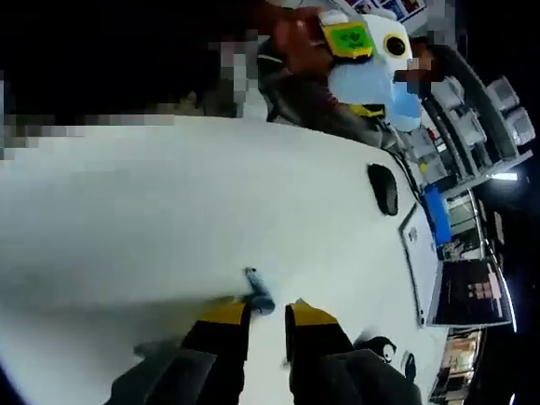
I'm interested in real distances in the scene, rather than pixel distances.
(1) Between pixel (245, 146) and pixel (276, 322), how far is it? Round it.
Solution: Roughly 6 inches
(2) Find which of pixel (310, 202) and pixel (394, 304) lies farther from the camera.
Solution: Pixel (394, 304)
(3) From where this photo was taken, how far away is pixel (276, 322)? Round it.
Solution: Roughly 5 inches
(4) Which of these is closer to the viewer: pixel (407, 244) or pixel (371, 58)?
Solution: Pixel (371, 58)
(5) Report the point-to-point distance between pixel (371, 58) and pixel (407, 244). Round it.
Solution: Roughly 14 inches
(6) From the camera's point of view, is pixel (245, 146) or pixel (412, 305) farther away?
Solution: Pixel (412, 305)
